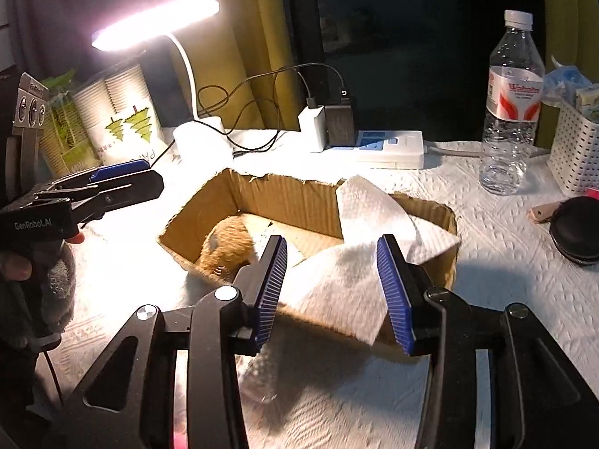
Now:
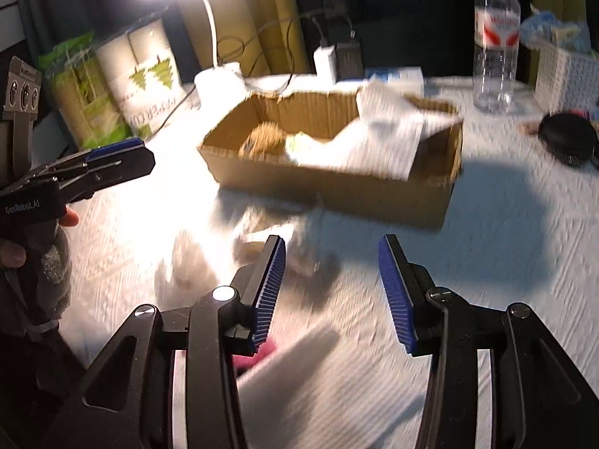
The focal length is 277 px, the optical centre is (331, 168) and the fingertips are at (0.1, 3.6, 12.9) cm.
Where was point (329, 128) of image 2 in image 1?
[307, 219]
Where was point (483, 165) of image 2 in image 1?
[482, 270]
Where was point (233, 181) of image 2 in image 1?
[198, 278]
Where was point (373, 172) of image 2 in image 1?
[335, 326]
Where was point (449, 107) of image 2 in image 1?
[447, 216]
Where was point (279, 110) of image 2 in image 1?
[252, 191]
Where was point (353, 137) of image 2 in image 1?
[321, 268]
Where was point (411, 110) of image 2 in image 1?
[400, 214]
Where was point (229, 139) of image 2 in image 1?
[196, 223]
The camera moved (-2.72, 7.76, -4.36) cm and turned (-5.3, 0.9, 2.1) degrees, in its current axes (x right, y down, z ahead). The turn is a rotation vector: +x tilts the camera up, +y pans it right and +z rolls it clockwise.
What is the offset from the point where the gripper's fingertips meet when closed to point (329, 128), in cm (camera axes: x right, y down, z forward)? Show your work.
In image 1: (307, 219)
Lens distortion: small
Corrected for the turn = (307, 219) rotated by (5.3, -0.9, -2.1) degrees = (304, 194)
Parallax in y = 194 − 128 = 66 px
Pixels from centre = 194 − 168 = 26 px
Depth = (focal length × move down − pixels from centre × move ahead) / parallax = (277 × 7.76 − 26 × (-4.36)) / 66 = (2149.52 − (-113.36)) / 66 = 2262.88 / 66 = 34.3 cm
Right of the camera = (x − centre x) × depth / focal length = (329 − 331) × 34.3 / 277 = -0.2 cm
Down from the camera = (y − centre y) × depth / focal length = (128 − 168) × 34.3 / 277 = -5.0 cm
Offset = (right, down, depth) − fingertips = (-0.2, -5.0, 34.3) − (0.1, 3.6, 12.9) = (-0.3, -8.6, 21.4) cm
Is that point where the fingertips would close? no
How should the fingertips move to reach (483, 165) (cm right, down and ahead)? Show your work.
In image 1: (482, 270)
Lens distortion: too large to triangulate
Depth by eye ≈ 28.2 cm
Right of the camera ≈ 17.4 cm
Down from the camera ≈ -0.4 cm
Offset = (right, down, depth) − fingertips = (17.4, -0.4, 28.2) − (0.1, 3.6, 12.9) = (17.3, -4.0, 15.3) cm
Is that point where the fingertips would close? no
